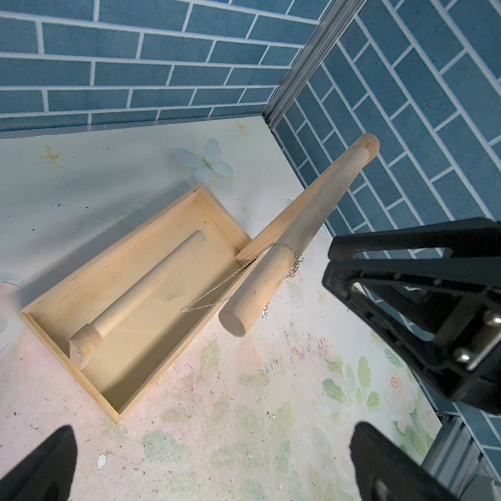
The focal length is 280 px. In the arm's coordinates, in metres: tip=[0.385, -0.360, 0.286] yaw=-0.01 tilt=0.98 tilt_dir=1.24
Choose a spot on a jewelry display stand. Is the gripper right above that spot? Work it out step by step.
Jewelry display stand: at (152, 355)
Spot straight below the gripper: (113, 415)
Error right in the picture ≈ 0.041 m
Error up in the picture ≈ 0.063 m
Picture right, in the arm's axes = (cos(yaw), sin(yaw)) = (cos(-0.01), sin(-0.01)) = (1.000, -0.010)
Picture up, in the arm's axes = (-sin(yaw), cos(yaw)) = (0.010, 1.000)
Move = error right × picture right + error up × picture up = 0.041 × (1.000, -0.010) + 0.063 × (0.010, 1.000) = (0.042, 0.063) m
New position = tip + move = (0.385, -0.360) + (0.042, 0.063) = (0.427, -0.297) m
Distance to move = √(0.042² + 0.063²) = 0.076 m
Lined up (within 0.02 m)? 0.076 ≥ 0.02, so no
